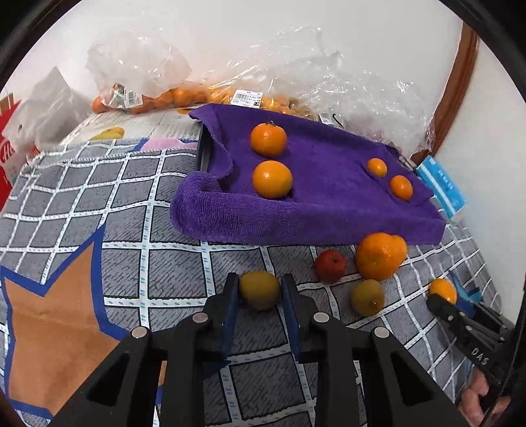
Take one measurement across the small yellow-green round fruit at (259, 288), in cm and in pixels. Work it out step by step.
Actual size ≈ 2.3 cm
Endpoints: (259, 270), (260, 310)
Size in pixels = √((260 − 259)² + (310 − 270)²) = 40 px
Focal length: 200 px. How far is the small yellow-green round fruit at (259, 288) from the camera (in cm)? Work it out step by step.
Depth = focal length × actual size ÷ size in pixels = 200 × 2.3 ÷ 40 = 11.5 cm
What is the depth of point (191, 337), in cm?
6.4
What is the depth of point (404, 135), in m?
0.40
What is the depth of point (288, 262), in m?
0.14
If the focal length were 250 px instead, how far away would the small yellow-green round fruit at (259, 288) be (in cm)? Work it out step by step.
Depth = focal length × actual size ÷ size in pixels = 250 × 2.3 ÷ 40 = 14.4 cm
